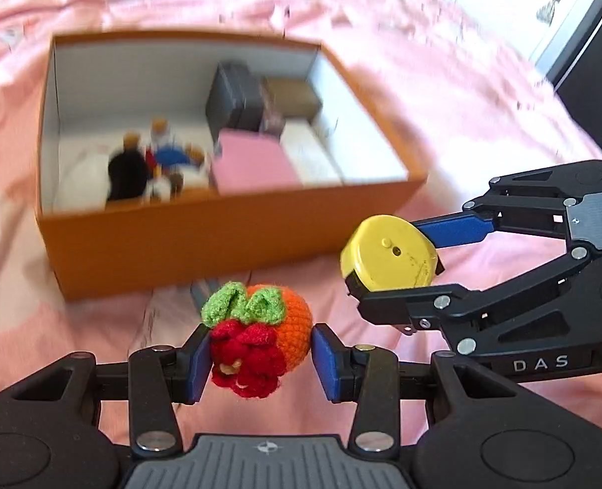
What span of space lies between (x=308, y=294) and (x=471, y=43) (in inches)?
37.53

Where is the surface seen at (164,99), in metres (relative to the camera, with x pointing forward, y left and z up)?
(0.372, 0.150, 0.163)

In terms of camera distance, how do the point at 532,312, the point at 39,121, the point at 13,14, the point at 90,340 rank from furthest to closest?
the point at 13,14, the point at 90,340, the point at 39,121, the point at 532,312

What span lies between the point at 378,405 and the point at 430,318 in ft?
0.291

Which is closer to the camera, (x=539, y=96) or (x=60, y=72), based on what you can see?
(x=60, y=72)

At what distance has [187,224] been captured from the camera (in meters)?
0.223

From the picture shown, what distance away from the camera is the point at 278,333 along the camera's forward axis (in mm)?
139

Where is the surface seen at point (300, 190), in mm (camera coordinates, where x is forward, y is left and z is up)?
(242, 0, 35)

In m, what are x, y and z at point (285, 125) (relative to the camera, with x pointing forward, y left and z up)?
(0.408, 0.016, 0.136)

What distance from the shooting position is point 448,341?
0.138 m

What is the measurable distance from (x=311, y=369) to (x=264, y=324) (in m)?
0.175

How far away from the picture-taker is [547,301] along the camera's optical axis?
0.124 metres

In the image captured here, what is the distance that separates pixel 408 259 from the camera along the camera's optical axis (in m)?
0.194

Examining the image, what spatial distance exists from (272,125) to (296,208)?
0.457 feet

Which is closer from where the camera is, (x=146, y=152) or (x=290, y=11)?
(x=146, y=152)

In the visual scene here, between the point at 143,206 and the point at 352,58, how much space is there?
0.370 metres

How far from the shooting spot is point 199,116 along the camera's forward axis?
405 millimetres

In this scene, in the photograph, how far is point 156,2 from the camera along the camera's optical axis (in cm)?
51.4

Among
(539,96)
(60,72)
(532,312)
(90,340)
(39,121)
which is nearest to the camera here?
(532,312)

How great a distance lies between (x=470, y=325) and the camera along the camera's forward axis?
13.5 cm

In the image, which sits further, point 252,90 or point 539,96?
point 539,96

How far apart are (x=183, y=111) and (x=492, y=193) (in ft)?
1.124

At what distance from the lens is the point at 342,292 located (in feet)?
1.085
